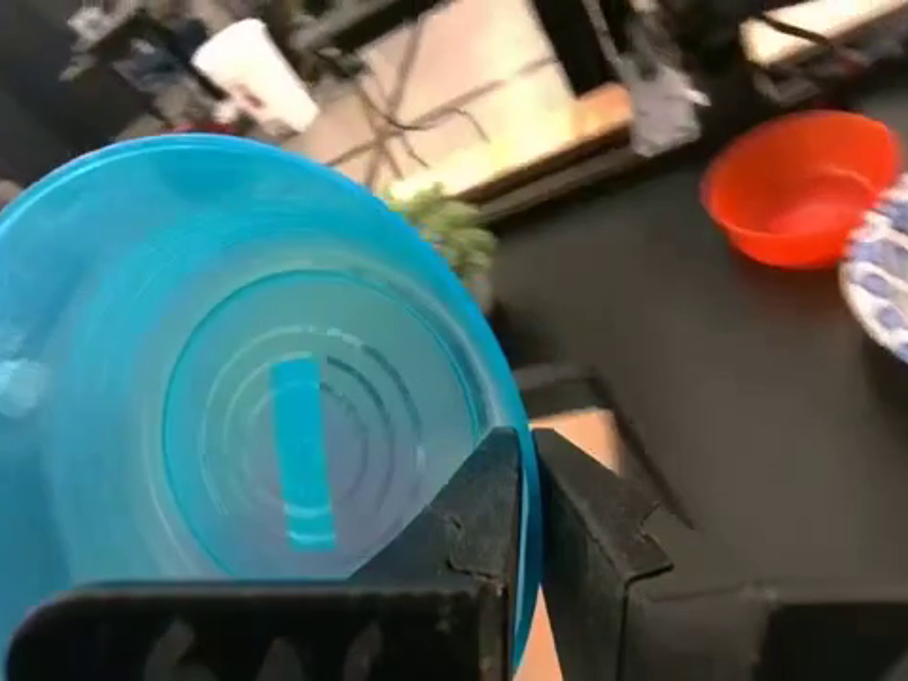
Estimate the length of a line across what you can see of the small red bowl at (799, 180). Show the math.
Physical size ≈ 12.7 cm
Opposite edges: (745, 254), (843, 112)
Size in the image = √((843 − 745)² + (254 − 112)²) = 173 px
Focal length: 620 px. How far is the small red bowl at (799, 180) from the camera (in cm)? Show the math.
Distance from the camera = focal length × physical size / size in the image = 620 × 12.7 / 173 = 45.5 cm
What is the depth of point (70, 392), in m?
0.14
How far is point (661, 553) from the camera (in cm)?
6.3
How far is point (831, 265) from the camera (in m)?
0.42
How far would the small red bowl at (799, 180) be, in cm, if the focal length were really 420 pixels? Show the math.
Distance from the camera = focal length × physical size / size in the image = 420 × 12.7 / 173 = 30.8 cm
